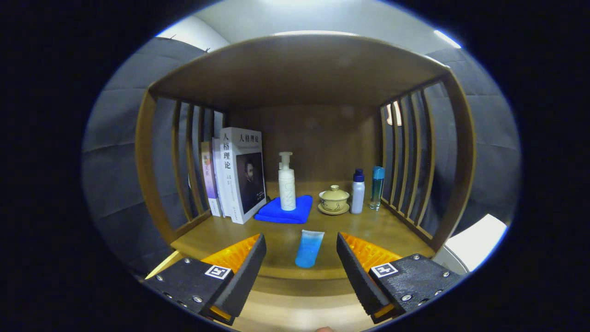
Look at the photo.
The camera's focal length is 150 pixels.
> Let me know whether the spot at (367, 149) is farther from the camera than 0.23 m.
Yes
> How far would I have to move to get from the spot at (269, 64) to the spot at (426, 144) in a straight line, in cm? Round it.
That's roughly 33 cm.
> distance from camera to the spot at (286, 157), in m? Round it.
Its depth is about 0.40 m.
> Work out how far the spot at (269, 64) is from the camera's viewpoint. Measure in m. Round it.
About 0.18 m from the camera.
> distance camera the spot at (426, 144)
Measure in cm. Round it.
The spot at (426, 144) sits about 22 cm away.
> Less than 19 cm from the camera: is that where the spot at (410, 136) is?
No
